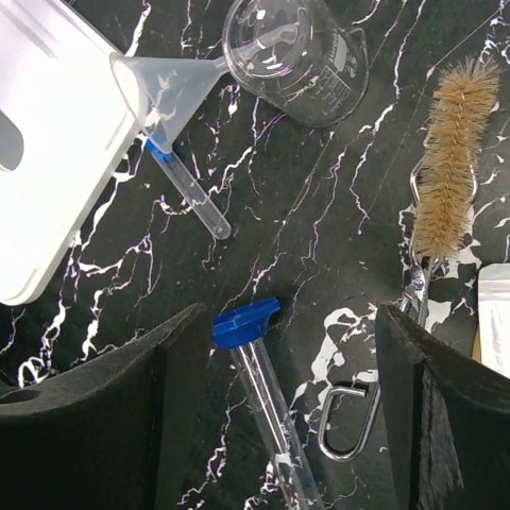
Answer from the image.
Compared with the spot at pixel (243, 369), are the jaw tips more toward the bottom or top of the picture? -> top
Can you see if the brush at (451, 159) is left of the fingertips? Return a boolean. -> false
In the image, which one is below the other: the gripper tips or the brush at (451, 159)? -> the gripper tips
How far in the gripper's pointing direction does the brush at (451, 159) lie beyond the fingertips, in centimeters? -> 9.0
